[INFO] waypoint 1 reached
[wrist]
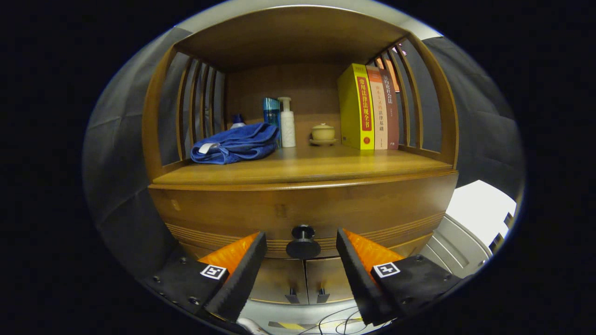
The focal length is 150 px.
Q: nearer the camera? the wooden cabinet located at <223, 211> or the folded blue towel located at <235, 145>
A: wooden cabinet
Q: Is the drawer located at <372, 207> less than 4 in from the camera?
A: no
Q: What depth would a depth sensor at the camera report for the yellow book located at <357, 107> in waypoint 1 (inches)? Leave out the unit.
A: 12.9
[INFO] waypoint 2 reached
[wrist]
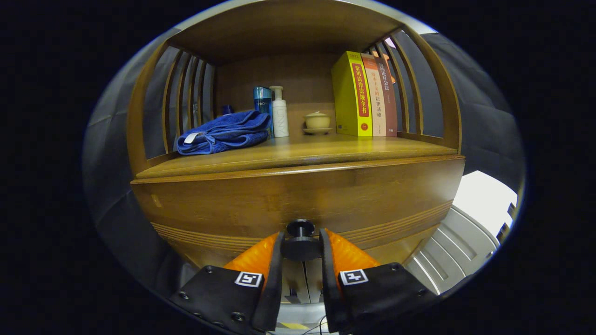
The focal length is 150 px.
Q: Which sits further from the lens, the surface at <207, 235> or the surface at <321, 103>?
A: surface at <321, 103>
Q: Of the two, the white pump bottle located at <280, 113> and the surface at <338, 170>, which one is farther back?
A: white pump bottle located at <280, 113>
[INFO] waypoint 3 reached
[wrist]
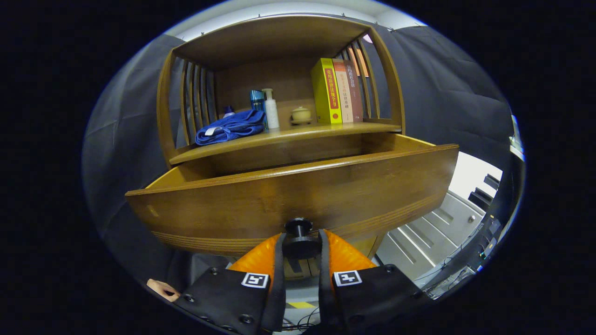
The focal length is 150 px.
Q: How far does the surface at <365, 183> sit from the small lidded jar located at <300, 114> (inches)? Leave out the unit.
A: 17.4
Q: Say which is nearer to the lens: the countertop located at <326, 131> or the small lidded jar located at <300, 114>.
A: countertop
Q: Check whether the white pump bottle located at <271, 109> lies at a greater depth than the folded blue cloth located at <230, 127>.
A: yes
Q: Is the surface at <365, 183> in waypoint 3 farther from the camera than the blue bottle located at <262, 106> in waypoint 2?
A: no
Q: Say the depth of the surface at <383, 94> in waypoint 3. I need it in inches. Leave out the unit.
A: 24.7
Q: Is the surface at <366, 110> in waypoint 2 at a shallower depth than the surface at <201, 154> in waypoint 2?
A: no
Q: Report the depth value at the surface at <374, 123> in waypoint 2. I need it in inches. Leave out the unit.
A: 12.2
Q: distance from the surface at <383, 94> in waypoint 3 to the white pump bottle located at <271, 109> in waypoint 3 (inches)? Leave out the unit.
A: 23.6
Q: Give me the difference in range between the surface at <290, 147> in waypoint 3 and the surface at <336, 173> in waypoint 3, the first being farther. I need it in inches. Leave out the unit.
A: 11.8
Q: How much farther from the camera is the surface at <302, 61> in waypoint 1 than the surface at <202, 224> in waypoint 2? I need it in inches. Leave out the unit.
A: 11.2
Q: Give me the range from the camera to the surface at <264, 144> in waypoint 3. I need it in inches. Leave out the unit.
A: 10.5
